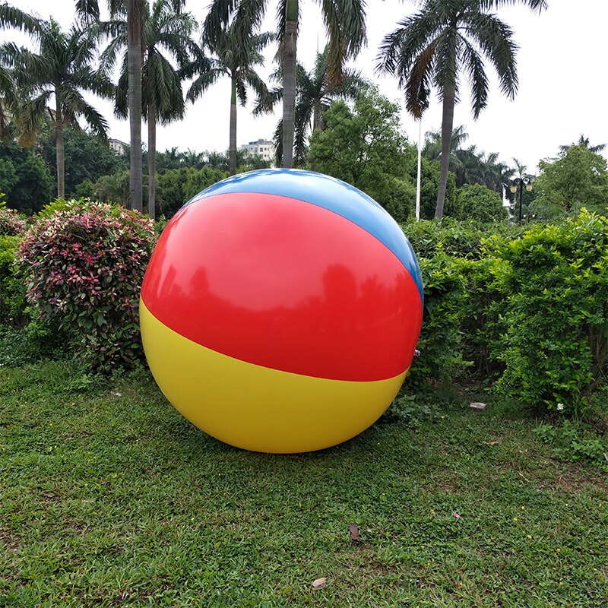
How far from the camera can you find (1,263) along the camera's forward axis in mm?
6633

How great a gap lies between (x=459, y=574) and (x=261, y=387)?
1495mm

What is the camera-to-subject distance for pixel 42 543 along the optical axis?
8.50ft

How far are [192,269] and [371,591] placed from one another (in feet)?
6.91

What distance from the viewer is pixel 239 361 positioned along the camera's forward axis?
115 inches

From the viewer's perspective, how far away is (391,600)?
2.28m

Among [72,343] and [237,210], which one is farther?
[72,343]

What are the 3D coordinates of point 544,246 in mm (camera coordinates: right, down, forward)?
(2069, -494, 4004)

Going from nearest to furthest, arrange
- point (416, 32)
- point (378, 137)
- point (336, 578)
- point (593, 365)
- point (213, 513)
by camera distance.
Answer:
point (336, 578)
point (213, 513)
point (593, 365)
point (416, 32)
point (378, 137)

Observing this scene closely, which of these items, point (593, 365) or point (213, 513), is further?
point (593, 365)

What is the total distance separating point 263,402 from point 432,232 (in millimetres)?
3783

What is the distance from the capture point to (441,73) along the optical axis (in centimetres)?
1822

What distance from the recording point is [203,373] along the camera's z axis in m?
3.02

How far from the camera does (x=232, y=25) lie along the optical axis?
16.7 metres

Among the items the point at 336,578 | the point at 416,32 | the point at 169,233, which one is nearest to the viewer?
the point at 336,578

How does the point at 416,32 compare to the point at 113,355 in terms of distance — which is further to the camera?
the point at 416,32

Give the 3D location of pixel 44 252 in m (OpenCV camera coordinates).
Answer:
(-2.91, -0.58, 5.23)

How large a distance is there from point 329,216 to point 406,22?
19655mm

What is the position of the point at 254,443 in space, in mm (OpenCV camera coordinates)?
(-351, 984, 3283)

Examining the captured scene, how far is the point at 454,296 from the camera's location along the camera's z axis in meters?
4.37

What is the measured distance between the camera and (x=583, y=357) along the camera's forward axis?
3.90 m

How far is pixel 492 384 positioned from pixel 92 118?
28539 millimetres

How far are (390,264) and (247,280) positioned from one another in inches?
39.6
